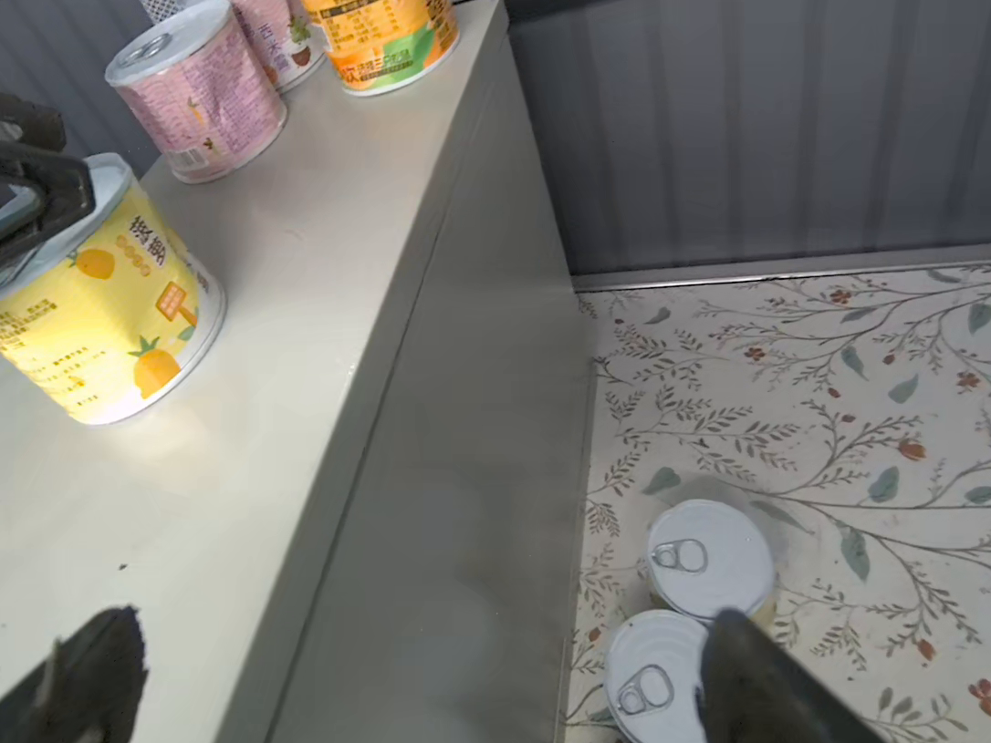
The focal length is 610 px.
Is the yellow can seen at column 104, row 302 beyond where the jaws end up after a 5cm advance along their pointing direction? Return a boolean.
True
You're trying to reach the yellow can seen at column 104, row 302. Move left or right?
Left
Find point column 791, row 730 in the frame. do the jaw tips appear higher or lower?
Higher
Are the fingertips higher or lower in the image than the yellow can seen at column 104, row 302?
Lower
